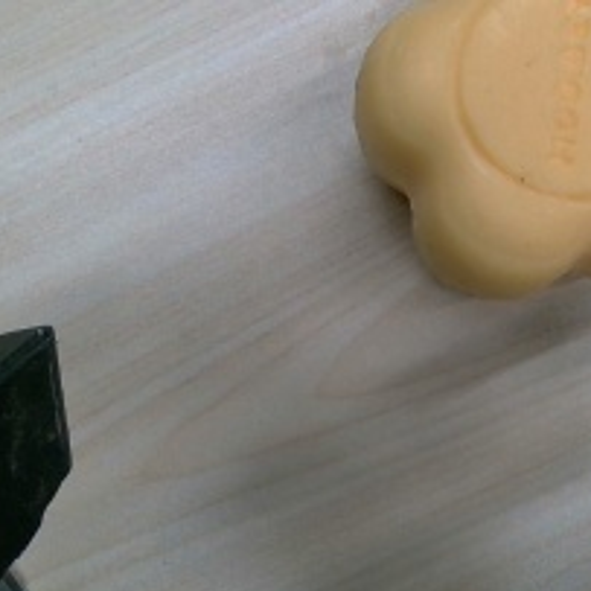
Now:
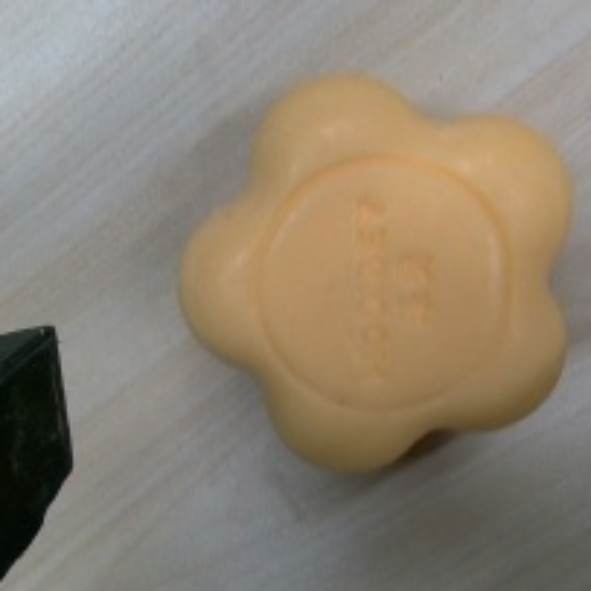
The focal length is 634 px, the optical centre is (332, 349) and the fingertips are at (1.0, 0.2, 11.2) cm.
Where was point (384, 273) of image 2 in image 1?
[583, 61]
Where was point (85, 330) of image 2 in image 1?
[211, 170]
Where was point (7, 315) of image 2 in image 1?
[131, 143]
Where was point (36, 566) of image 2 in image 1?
[88, 418]
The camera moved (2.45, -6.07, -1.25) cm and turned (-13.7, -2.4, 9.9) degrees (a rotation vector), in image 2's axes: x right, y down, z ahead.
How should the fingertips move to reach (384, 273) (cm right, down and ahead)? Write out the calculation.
In image 1: (583, 61)
Lens distortion: small
Corrected for the turn = (583, 61) rotated by (13.7, 2.4, -9.9) degrees = (581, -208)
Parallax in y = -208 - 273 = -481 px
Pixels from centre = -208 - 349 = -557 px
Depth = (focal length · move down - pixels from centre · move ahead) / parallax = (634 · (-6.07) - (-557) · (-1.25)) / (-481) = (-3848.38 - 696.25) / (-481) = -4544.63 / (-481) = 9.4 cm
Right of the camera = (x - centre x) · depth / focal length = (384 - 332) · 9.4 / 634 = 0.8 cm
Down from the camera = (y - centre y) · depth / focal length = (273 - 349) · 9.4 / 634 = -1.1 cm
From the fingertips = (right, down, depth) - fingertips = (0.8, -1.1, 9.4) - (1.0, 0.2, 11.2) = (-0.2, -1.3, -1.8) cm
If I closed now, would that point be between the fingertips? maybe
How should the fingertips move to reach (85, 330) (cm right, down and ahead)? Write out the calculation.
In image 1: (211, 170)
Lens distortion: small
Corrected for the turn = (211, 170) rotated by (13.7, 2.4, -9.9) degrees = (182, 19)
Parallax in y = 19 - 330 = -311 px
Pixels from centre = 19 - 349 = -330 px
Depth = (focal length · move down - pixels from centre · move ahead) / parallax = (634 · (-6.07) - (-330) · (-1.25)) / (-311) = (-3848.38 - 412.5) / (-311) = -4260.88 / (-311) = 13.7 cm
Right of the camera = (x - centre x) · depth / focal length = (85 - 332) · 13.7 / 634 = -5.3 cm
Down from the camera = (y - centre y) · depth / focal length = (330 - 349) · 13.7 / 634 = -0.4 cm
From the fingertips = (right, down, depth) - fingertips = (-5.3, -0.4, 13.7) - (1.0, 0.2, 11.2) = (-6.3, -0.6, 2.5) cm
If I closed now, would that point be between the fingertips? no
